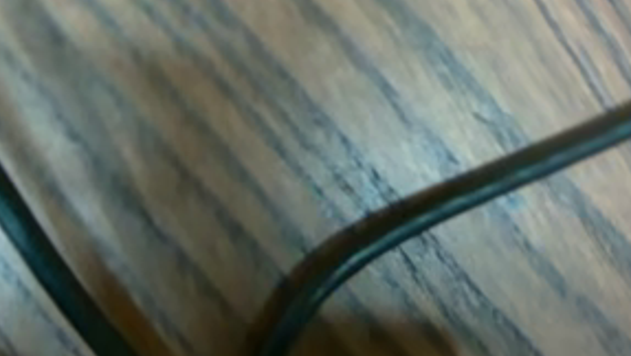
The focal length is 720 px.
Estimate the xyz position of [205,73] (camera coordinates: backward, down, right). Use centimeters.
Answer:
(-10.8, -1.6, -1.7)

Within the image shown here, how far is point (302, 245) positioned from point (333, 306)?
0.011 meters

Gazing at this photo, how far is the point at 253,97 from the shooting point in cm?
10.9

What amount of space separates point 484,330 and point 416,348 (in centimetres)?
1.1

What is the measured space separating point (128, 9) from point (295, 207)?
40mm

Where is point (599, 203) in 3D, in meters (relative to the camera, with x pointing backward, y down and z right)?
(-0.119, 0.004, 0.044)

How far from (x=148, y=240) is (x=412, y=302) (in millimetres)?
42

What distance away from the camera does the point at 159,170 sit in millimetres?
107

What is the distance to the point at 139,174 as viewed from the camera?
0.107 metres

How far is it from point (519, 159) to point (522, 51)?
17 mm

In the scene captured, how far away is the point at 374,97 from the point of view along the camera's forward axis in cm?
11.2

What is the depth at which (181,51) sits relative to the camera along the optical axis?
107 mm

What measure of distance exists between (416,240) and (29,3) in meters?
0.070

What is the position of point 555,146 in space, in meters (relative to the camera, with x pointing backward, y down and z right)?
(-0.117, -0.005, 0.037)

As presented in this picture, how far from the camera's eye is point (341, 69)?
0.365 feet

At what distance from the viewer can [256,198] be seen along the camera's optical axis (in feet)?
0.360

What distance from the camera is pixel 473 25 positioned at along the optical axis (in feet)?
0.376

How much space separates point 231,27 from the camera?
0.108m
